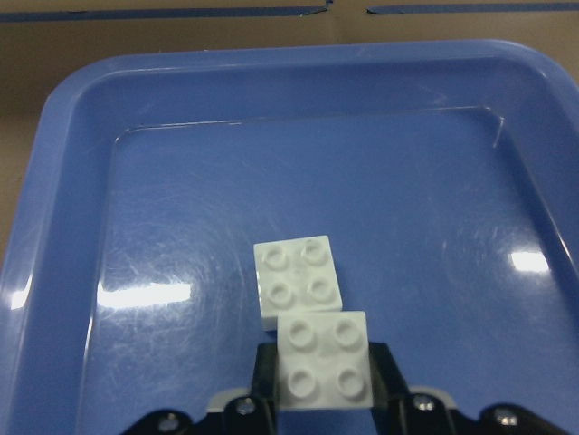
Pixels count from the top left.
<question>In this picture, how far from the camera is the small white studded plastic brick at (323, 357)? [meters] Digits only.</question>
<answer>0.148</answer>
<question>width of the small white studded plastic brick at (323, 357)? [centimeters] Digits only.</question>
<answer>3.2</answer>
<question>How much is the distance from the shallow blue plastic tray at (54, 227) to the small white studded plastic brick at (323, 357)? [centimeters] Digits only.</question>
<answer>12.0</answer>
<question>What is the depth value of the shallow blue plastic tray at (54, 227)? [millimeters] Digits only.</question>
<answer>172</answer>
